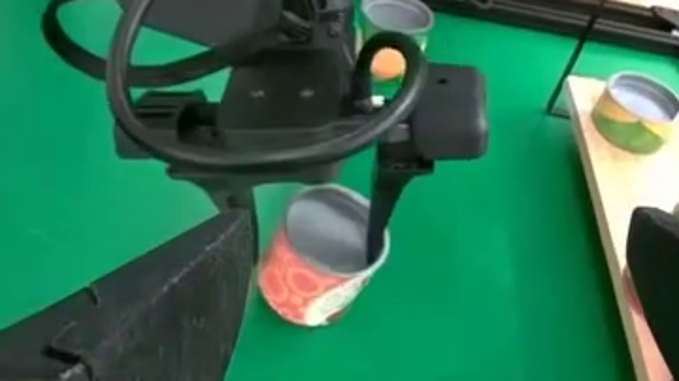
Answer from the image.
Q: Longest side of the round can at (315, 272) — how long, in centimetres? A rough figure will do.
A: The real-world length of the round can at (315, 272) comes to approximately 8 centimetres.
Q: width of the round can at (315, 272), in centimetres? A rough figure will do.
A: The span of the round can at (315, 272) from edge to edge is 6 centimetres.
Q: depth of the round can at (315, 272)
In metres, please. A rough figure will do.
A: The round can at (315, 272) lies at roughly 0.33 metres from the camera.
